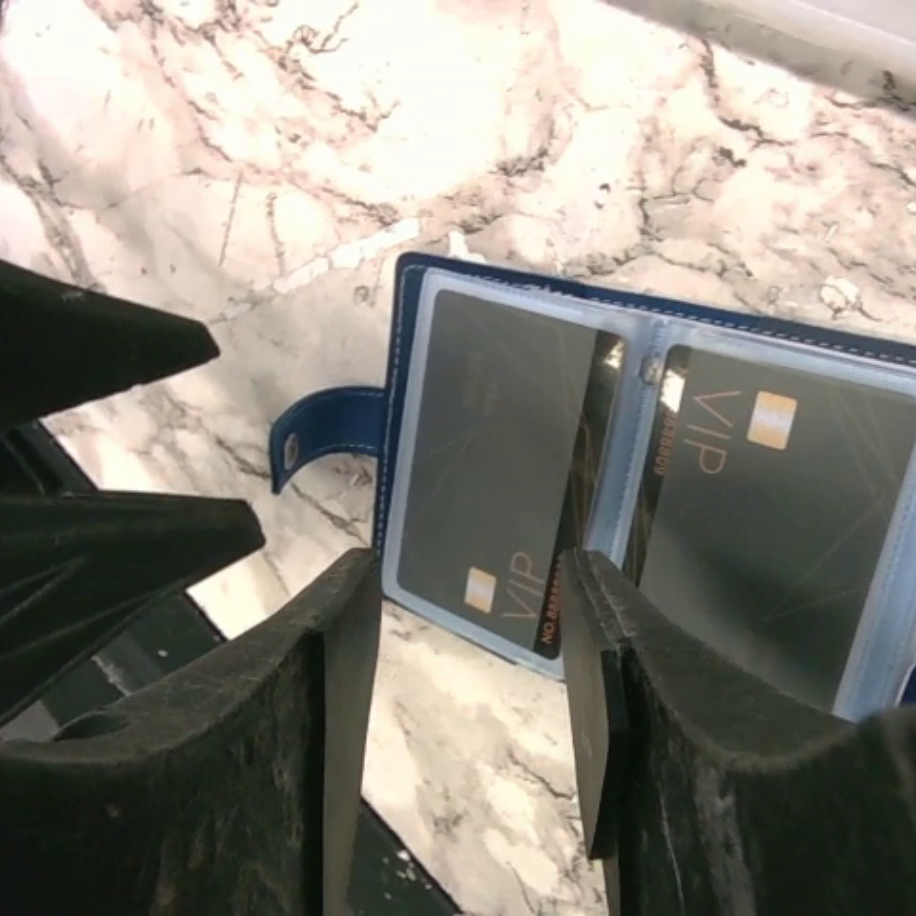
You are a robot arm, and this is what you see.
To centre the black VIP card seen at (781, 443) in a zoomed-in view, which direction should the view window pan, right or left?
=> right
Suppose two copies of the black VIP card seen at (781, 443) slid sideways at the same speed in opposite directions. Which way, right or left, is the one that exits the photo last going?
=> left
